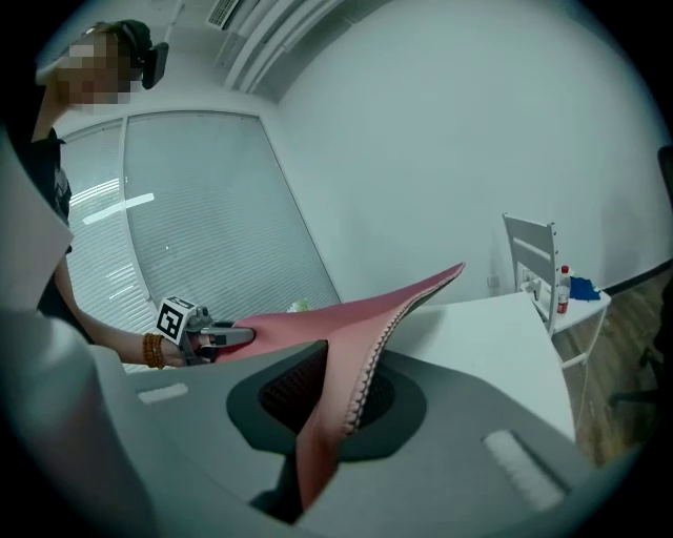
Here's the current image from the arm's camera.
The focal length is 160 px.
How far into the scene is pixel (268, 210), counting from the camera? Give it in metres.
Roughly 1.012 metres from the viewpoint.

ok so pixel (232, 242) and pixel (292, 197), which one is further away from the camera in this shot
Pixel (292, 197) is more distant.

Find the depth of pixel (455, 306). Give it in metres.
0.364 metres from the camera.

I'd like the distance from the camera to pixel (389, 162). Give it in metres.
Depth: 0.883 metres.

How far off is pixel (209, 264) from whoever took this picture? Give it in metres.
I'd estimate 0.706 metres.

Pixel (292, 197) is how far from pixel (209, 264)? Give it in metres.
roughly 0.781 metres

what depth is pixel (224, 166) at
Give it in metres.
Approximately 0.832 metres.

